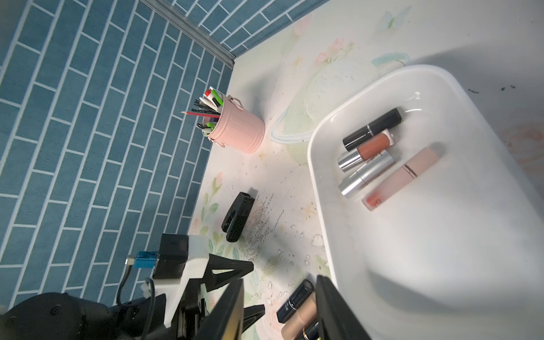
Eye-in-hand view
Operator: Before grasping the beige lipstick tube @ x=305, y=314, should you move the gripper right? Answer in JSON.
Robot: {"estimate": true}
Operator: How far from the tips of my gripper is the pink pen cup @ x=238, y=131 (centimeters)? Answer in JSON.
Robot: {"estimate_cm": 37.3}
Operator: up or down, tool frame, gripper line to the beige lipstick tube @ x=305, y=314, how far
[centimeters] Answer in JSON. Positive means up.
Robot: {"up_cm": -20.1}
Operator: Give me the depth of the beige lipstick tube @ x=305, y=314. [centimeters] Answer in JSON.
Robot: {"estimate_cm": 27.5}
